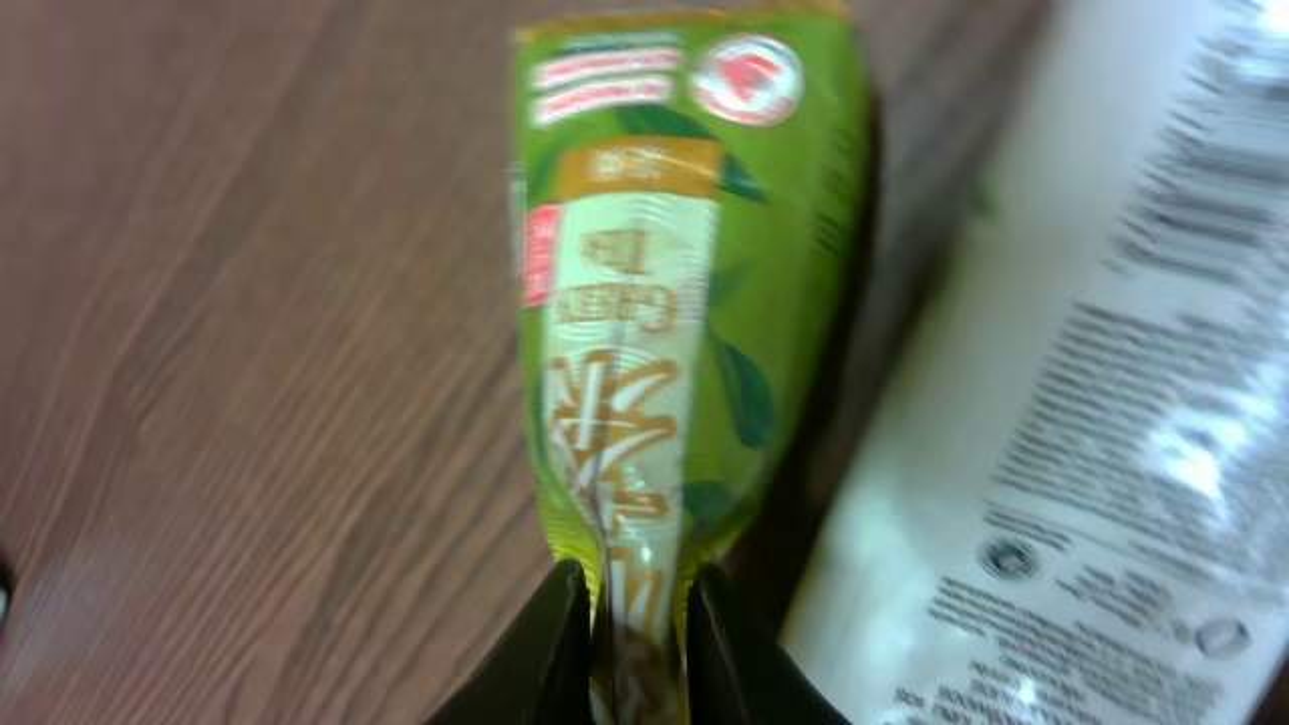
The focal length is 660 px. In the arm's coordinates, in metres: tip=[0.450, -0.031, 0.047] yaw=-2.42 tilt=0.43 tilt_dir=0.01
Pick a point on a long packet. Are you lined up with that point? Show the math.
Long packet: pixel (691, 133)
Where the gripper would land: (637, 599)
Error right in the picture ≈ 0.003 m
Error up in the picture ≈ 0.068 m
Picture right, in the arm's axes = (cos(yaw), sin(yaw)) = (cos(-2.42), sin(-2.42)) = (-0.751, -0.661)
Picture up, in the arm's axes = (-sin(yaw), cos(yaw)) = (0.661, -0.751)
Move = error right * picture right + error up * picture up = 0.003 * (-0.751, -0.661) + 0.068 * (0.661, -0.751) = (0.043, -0.053) m
Target = tip + move = (0.450, -0.031) + (0.043, -0.053) = (0.493, -0.084) m
Distance to move = sqrt(0.043^2 + (-0.053)^2) = 0.068 m
Lined up (within 0.02 m)? 0.068 >= 0.02, so no
